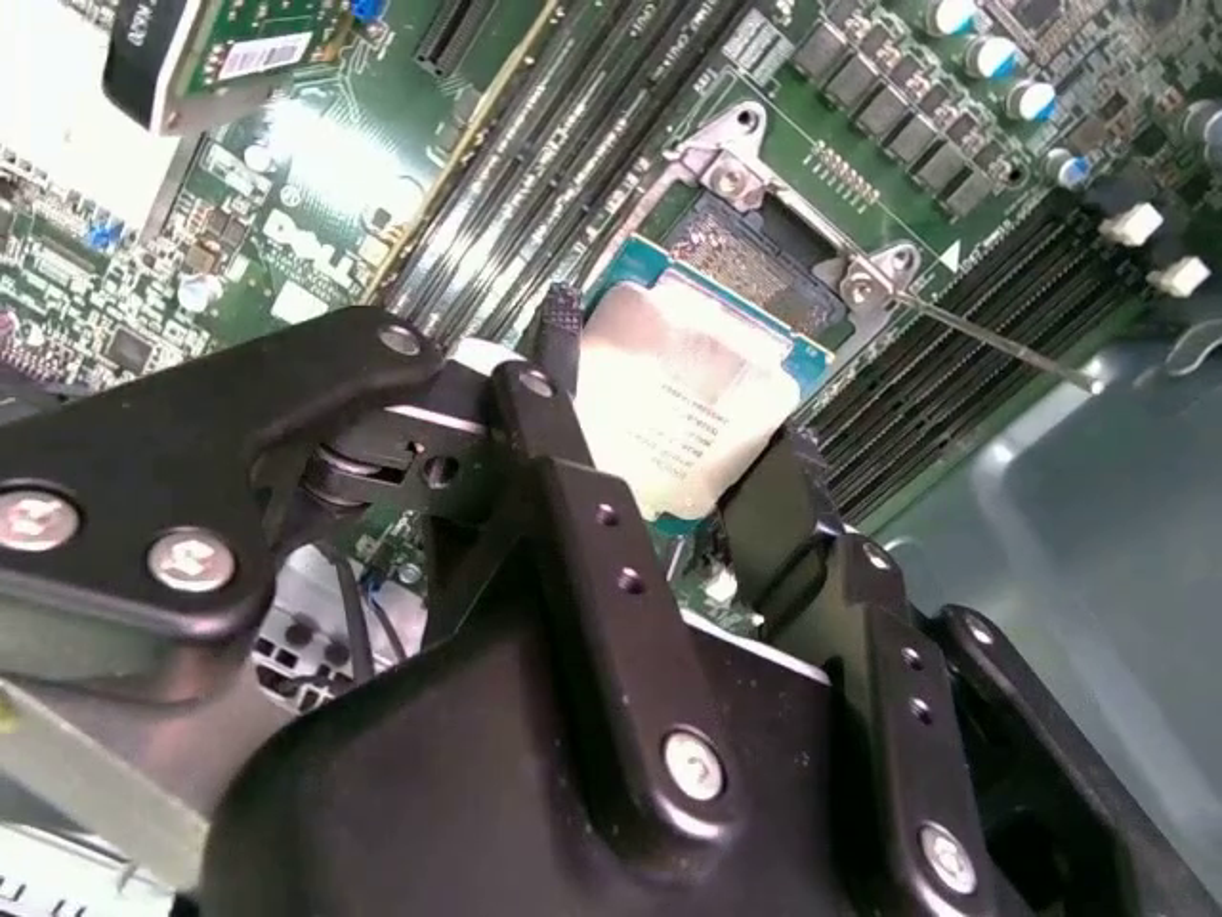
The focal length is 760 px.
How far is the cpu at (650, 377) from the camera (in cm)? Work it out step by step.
Physical size ≈ 4.2 cm
Opposite edges: (580, 332), (762, 449)
Apparent size = sqrt((762 - 580)^2 + (449 - 332)^2) = 216 px
Depth = focal length * physical size / apparent size = 760 * 4.2 / 216 = 14.8 cm
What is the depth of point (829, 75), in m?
0.177
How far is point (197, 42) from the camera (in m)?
0.119
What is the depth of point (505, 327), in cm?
21.4
